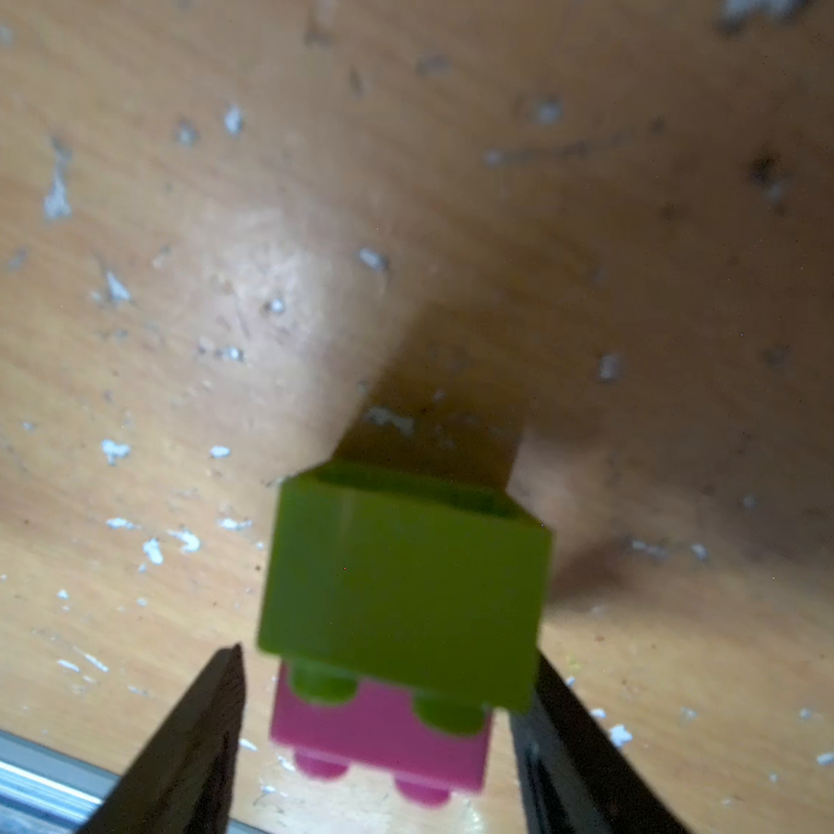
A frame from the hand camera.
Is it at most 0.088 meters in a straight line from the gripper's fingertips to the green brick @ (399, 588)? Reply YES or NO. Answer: YES
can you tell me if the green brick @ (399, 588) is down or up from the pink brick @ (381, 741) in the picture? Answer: up
